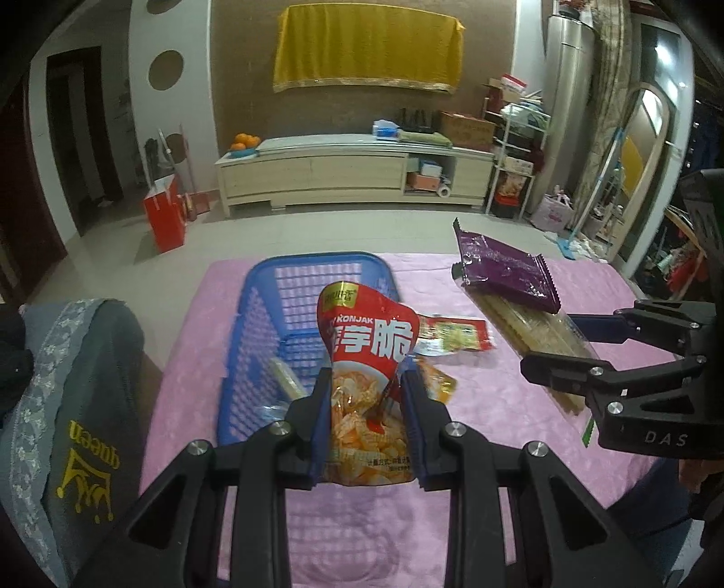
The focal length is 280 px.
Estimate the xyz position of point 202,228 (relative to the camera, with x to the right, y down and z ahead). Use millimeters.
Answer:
(-1022, -472, 1471)

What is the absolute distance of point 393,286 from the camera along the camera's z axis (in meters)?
0.31

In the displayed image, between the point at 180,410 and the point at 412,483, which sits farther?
the point at 180,410

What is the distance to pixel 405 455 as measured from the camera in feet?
0.31

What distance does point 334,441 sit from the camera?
0.298ft

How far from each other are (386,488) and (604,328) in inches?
10.46

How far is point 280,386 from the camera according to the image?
0.34 m

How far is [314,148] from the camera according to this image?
52.74 inches

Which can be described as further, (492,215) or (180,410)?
(492,215)

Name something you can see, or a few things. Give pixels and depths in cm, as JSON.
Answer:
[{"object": "blue plastic basket", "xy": [272, 290], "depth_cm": 35.2}, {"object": "pink tablecloth", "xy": [498, 407], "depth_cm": 33.3}, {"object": "red bag", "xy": [367, 358], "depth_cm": 11.0}]

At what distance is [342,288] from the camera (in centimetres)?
12.5

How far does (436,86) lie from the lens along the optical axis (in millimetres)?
1326

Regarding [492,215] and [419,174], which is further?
[492,215]

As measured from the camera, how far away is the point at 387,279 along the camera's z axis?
334mm

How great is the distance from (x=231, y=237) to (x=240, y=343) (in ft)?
4.48

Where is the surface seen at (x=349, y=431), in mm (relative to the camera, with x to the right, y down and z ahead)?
(-6, 46, 93)

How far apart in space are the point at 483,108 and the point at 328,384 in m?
2.17

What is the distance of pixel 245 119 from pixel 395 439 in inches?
79.38
